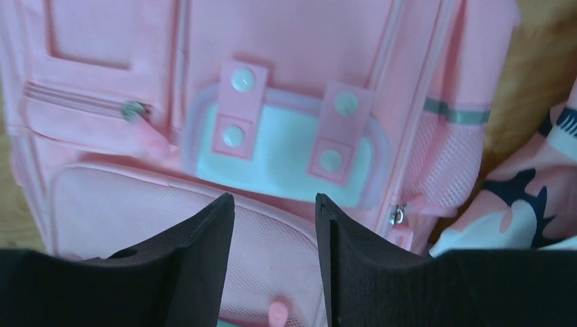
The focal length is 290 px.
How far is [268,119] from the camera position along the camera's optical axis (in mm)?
165

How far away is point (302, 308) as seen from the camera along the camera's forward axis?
0.199 metres

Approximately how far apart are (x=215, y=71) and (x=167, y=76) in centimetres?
3.1

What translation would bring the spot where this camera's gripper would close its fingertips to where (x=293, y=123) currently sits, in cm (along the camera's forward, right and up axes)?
(1.6, 1.0, 4.1)

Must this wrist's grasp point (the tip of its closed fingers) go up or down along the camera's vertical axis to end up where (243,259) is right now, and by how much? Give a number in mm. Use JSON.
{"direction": "down", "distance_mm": 45}

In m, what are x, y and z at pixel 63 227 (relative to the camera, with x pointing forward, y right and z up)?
(0.223, -0.171, -0.051)

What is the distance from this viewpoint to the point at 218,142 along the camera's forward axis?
0.565ft

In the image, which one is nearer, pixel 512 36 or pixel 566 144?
pixel 566 144

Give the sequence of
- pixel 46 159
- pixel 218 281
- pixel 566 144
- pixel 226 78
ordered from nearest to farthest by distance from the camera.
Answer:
pixel 218 281, pixel 226 78, pixel 566 144, pixel 46 159

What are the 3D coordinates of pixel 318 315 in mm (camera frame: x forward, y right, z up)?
(198, 22, -104)

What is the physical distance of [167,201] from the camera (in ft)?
0.632

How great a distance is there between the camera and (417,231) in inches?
8.71

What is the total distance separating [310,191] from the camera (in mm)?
176

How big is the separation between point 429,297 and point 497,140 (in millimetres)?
257

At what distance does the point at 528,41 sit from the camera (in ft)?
0.696

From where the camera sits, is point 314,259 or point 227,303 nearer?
point 314,259

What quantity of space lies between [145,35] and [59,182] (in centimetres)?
13.0

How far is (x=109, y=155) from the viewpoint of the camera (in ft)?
0.639

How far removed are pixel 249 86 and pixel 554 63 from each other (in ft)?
0.742

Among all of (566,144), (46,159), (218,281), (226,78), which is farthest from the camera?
(46,159)

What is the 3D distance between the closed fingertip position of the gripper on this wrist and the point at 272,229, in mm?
42

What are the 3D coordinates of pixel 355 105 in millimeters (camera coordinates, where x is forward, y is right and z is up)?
(158, 38, 30)

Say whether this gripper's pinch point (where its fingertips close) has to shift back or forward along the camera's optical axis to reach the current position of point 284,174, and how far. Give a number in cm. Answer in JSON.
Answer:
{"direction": "forward", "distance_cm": 2.6}

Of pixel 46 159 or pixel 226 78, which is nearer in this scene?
pixel 226 78

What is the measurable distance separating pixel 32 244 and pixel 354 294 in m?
0.509

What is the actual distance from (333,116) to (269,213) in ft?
0.232

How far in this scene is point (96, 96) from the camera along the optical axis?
18.0cm
